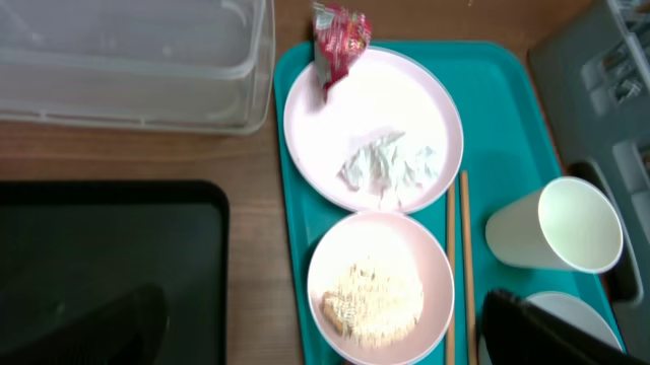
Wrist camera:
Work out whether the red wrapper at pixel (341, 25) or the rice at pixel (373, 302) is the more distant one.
The red wrapper
